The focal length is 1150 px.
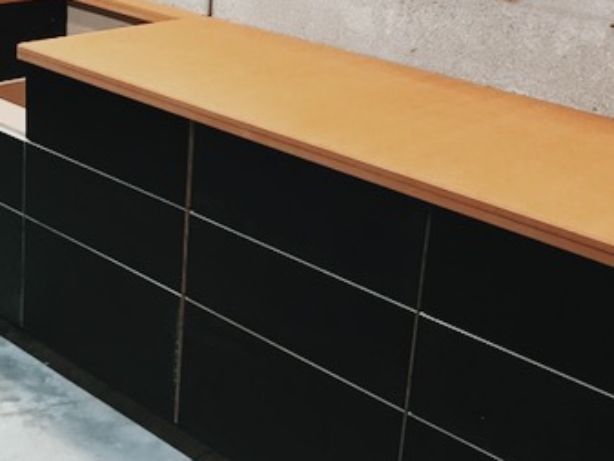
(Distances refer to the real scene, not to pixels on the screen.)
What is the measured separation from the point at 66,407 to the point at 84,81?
2.61 ft

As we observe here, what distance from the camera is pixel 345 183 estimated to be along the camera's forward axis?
1930 millimetres

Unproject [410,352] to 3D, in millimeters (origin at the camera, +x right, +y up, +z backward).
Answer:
(166, -196, -1921)

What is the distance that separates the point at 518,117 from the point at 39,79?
1.00 metres

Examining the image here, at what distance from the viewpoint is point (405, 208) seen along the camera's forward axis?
1.86 m

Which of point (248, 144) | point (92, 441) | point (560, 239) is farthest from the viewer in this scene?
point (92, 441)

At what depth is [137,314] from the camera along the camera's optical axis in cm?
239

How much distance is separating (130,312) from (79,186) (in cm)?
29

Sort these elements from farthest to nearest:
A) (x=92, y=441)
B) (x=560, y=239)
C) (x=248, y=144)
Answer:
(x=92, y=441)
(x=248, y=144)
(x=560, y=239)

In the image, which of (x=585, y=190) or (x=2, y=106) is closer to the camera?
(x=585, y=190)

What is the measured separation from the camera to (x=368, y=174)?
1.88 meters

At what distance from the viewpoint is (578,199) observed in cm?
180

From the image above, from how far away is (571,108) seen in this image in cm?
234

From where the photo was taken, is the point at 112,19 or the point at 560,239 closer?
the point at 560,239

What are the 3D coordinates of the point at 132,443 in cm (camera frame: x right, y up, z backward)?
(-38, -47, -255)

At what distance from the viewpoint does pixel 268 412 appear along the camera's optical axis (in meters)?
2.19

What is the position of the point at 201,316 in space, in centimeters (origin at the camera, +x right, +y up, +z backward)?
(-21, -17, -226)

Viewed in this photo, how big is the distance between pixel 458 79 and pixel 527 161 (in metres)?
0.57

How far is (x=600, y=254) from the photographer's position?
5.40 ft

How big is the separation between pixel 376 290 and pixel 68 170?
0.84 meters

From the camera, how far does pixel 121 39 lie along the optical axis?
102 inches

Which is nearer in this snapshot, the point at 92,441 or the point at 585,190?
the point at 585,190

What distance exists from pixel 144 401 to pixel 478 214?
3.24ft
